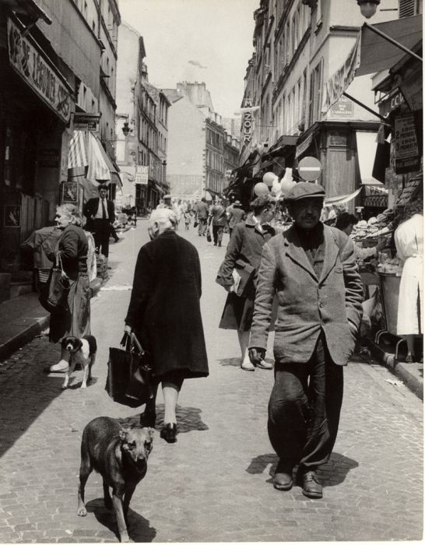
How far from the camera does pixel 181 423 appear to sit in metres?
6.05

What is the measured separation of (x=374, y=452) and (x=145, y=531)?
217 cm

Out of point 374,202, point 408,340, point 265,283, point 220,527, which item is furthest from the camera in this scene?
point 374,202

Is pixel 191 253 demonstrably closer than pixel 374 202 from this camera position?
Yes

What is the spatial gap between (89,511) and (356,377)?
14.8 feet

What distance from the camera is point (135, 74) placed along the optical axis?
138ft

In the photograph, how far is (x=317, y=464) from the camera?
4.58 metres

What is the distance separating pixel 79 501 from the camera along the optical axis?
4.14 m

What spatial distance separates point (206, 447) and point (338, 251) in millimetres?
1847

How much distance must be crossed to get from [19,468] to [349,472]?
2.27 m

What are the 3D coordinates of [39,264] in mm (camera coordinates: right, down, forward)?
(-2618, -124, 10773)

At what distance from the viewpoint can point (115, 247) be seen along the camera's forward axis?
83.0 ft

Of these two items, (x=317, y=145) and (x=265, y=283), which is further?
(x=317, y=145)

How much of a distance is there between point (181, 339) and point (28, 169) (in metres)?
10.7

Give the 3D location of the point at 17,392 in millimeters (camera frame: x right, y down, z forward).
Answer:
(-1915, 1173, 7000)

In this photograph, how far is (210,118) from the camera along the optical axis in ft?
251

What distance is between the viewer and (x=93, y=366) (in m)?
8.45

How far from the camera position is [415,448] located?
5.52 meters

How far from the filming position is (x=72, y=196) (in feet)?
53.1

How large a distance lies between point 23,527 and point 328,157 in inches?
671

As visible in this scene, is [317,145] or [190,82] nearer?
[190,82]

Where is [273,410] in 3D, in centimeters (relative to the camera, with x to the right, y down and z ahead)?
(39, 89, 457)

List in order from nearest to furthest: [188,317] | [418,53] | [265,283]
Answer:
[265,283] < [188,317] < [418,53]
